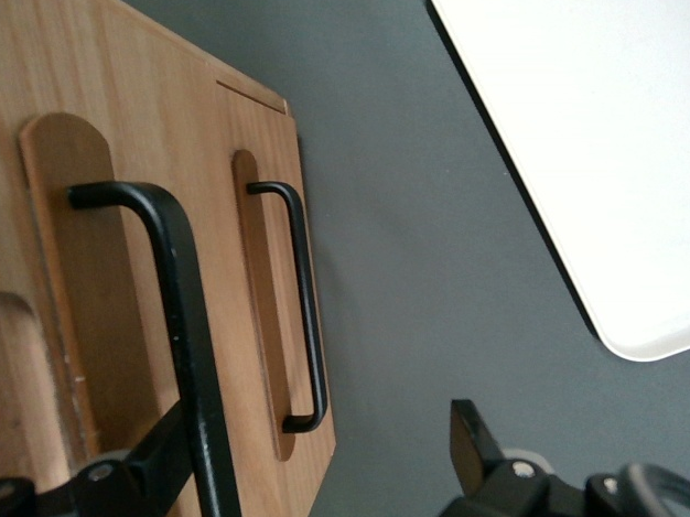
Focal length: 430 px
pixel (95, 216) distance to camera = 14.5 cm
closer one (pixel (611, 202), pixel (365, 423)) = pixel (611, 202)
less depth (pixel (153, 36) vs pixel (565, 224)) = pixel (153, 36)
